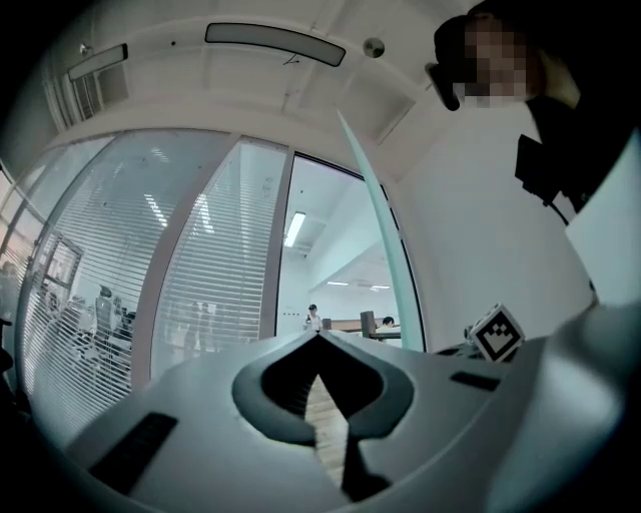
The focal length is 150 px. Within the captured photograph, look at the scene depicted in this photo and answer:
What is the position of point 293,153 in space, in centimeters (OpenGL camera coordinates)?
(-19.5, 78.2, -101.1)

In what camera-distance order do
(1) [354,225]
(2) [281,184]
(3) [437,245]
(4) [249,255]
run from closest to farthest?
(4) [249,255] < (2) [281,184] < (3) [437,245] < (1) [354,225]

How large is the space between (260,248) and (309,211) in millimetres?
2997

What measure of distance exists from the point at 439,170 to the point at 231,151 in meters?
1.678

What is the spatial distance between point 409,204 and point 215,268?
1659 millimetres

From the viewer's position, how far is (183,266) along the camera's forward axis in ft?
1.513

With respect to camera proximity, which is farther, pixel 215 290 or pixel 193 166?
pixel 193 166

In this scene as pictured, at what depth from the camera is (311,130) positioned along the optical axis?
4.311 ft

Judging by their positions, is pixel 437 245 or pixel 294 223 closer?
pixel 437 245

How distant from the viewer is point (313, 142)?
118.8 centimetres

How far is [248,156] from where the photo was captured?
83.1cm

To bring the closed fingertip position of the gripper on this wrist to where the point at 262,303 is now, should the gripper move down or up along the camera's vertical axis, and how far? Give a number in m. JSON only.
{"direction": "down", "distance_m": 0.120}

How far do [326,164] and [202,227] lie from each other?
1.037 meters

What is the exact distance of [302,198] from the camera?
3126 millimetres

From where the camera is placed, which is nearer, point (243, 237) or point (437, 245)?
point (243, 237)

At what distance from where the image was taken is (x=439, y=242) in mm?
1039

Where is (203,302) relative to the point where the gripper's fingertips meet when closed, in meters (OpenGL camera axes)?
(-0.422, -0.110, -0.341)

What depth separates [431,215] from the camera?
1127 mm

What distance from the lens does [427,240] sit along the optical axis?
1146 millimetres

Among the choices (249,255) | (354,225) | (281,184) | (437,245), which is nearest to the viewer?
(249,255)

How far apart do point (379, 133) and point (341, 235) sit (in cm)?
197.2

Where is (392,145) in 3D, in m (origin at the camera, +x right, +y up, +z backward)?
(0.998, 1.532, -1.692)

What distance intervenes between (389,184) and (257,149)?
1.265 metres

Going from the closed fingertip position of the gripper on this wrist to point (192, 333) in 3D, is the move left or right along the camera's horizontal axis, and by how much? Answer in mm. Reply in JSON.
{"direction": "left", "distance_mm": 443}

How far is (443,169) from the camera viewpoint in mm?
1010

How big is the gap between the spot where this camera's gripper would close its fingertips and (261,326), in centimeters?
48.4

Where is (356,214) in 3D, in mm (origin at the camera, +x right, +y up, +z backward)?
(652, 750, -2617)
